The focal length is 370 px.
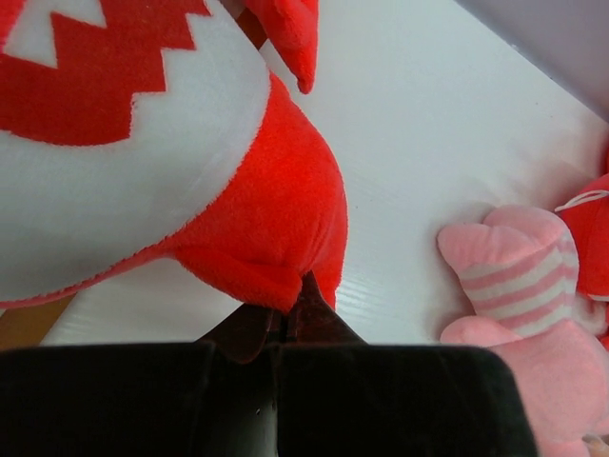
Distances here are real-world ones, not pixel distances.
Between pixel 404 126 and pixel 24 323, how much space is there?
0.901 feet

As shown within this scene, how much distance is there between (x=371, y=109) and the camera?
0.920ft

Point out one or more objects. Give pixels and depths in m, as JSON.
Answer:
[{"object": "red toothy monster", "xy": [163, 143], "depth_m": 0.077}]

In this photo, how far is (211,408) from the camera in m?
0.042

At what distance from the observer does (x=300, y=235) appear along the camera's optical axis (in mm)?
111

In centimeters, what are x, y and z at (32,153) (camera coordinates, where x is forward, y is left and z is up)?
(6.6, 4.9, 1.4)

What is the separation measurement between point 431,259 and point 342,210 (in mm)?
190

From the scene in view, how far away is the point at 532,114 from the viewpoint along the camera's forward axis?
1.175 ft

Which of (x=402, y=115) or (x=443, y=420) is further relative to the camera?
(x=402, y=115)

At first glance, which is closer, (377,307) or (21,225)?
(21,225)

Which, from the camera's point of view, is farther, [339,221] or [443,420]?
[339,221]

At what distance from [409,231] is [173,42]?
0.245 m

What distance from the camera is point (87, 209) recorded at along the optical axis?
2.87 inches

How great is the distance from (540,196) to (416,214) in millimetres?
157

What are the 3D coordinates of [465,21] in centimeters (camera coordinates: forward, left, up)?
(32.3, -13.9, 18.6)

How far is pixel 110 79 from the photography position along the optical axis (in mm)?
71

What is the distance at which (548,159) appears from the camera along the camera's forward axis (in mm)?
368

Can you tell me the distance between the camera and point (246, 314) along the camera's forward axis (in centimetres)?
9.5
